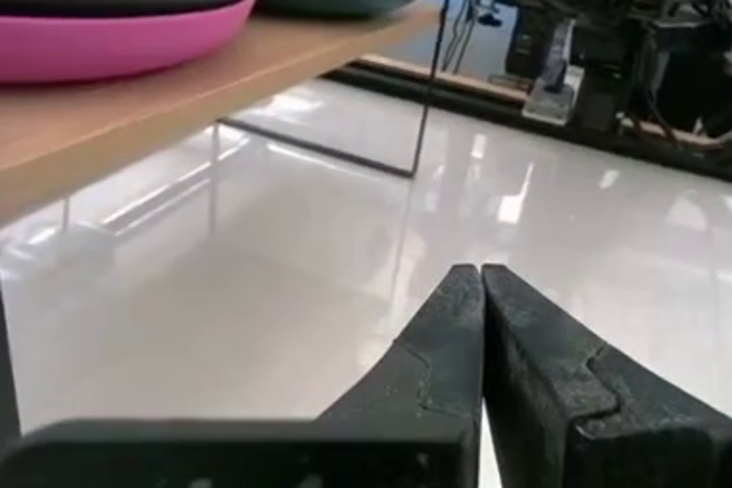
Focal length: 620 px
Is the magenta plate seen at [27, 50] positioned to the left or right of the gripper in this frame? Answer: Left for the magenta plate seen at [27, 50].
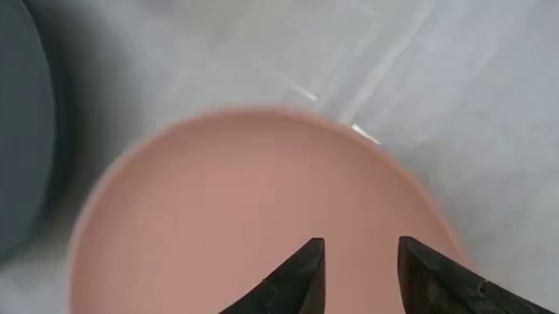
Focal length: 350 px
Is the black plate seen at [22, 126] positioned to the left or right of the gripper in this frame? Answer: Left for the black plate seen at [22, 126].
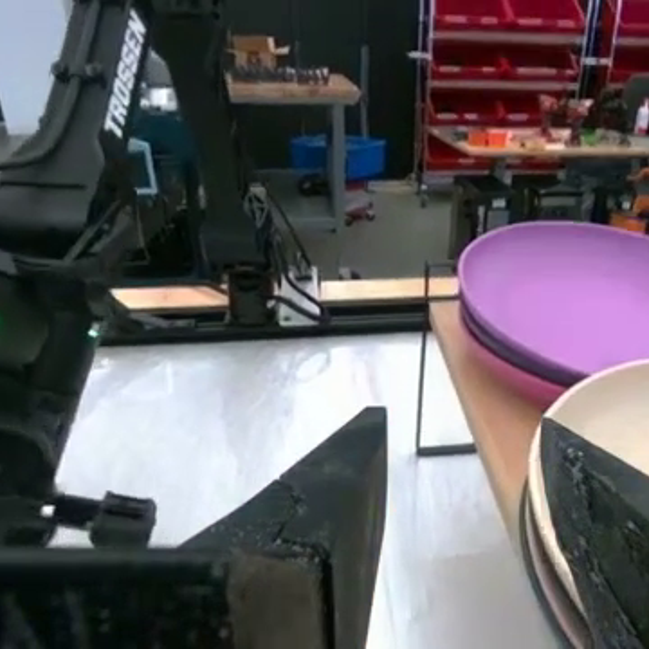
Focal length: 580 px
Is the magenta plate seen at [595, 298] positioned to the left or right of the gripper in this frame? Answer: Right for the magenta plate seen at [595, 298].
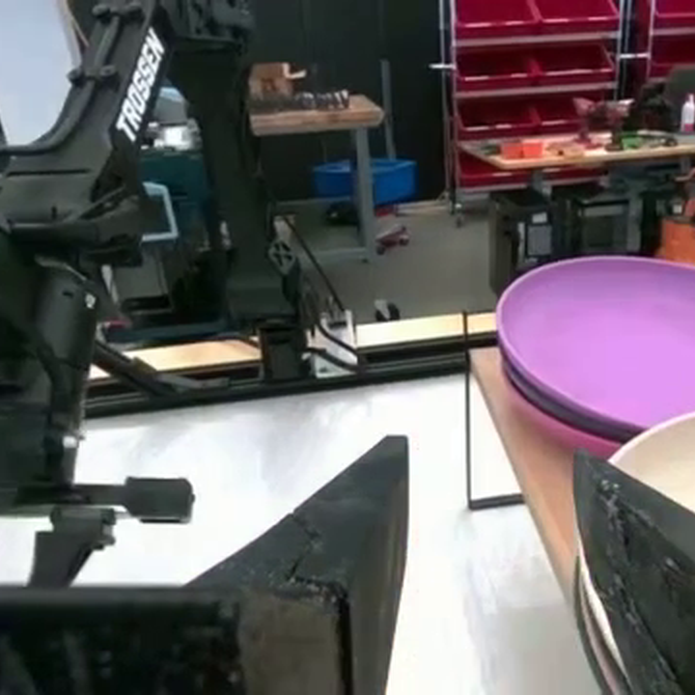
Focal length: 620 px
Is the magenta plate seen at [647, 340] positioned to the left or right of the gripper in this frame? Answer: Right for the magenta plate seen at [647, 340].
